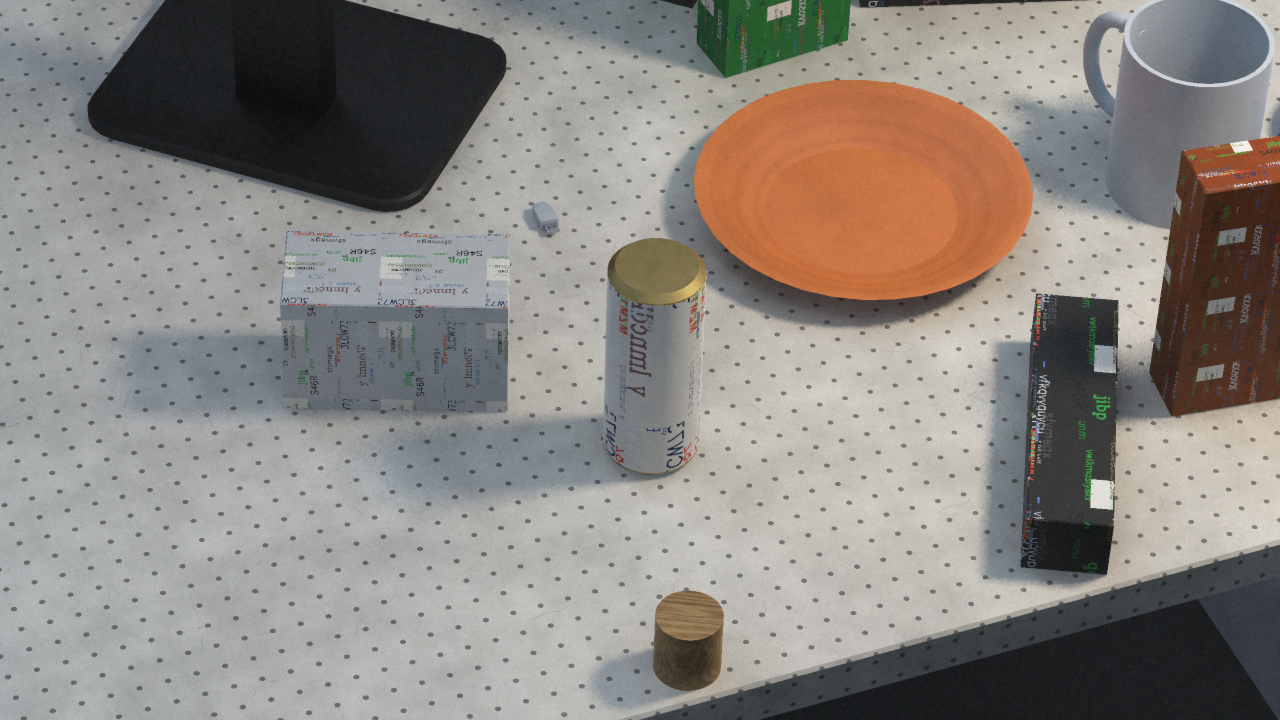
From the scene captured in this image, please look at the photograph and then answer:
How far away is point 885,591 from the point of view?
223.1 cm

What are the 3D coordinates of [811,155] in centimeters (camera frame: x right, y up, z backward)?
(10.3, 12.3, -249.1)

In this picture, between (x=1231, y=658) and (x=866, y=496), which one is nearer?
(x=866, y=496)

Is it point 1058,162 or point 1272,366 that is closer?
point 1272,366

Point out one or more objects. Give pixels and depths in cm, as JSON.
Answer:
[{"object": "can", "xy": [653, 355], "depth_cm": 222.7}, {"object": "box", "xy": [1070, 435], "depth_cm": 226.8}]

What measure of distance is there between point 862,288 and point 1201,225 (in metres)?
0.23

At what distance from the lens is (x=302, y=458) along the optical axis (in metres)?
2.29

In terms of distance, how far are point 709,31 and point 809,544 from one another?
423 mm

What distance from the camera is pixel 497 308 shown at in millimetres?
2273

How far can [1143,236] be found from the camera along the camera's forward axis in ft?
8.04

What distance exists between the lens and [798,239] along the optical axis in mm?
2434

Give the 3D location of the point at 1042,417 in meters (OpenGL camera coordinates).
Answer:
(0.221, -0.032, -2.278)

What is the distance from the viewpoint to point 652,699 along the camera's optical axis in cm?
217.0

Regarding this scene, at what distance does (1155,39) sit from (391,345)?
1.660 ft

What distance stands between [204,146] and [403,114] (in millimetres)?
122

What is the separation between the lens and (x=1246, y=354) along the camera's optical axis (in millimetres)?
2317

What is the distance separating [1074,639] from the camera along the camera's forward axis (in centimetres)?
350.0
